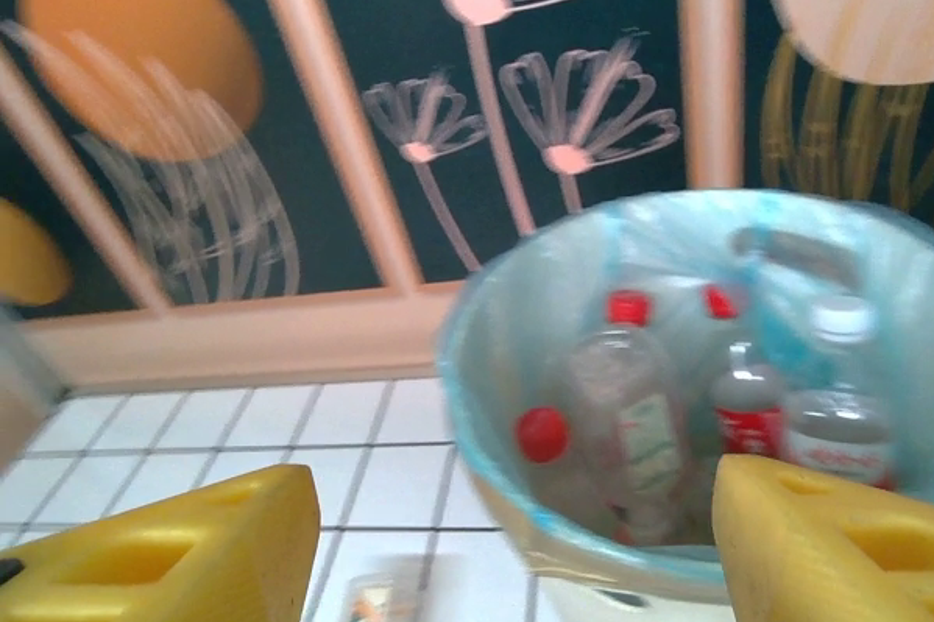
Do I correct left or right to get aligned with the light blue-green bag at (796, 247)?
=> right
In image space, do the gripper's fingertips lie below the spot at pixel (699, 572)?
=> no
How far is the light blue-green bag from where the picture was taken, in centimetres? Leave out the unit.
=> 39
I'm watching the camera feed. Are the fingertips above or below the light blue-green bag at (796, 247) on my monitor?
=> below
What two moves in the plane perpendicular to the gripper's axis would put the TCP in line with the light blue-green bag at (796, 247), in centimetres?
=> right by 19 and down by 9
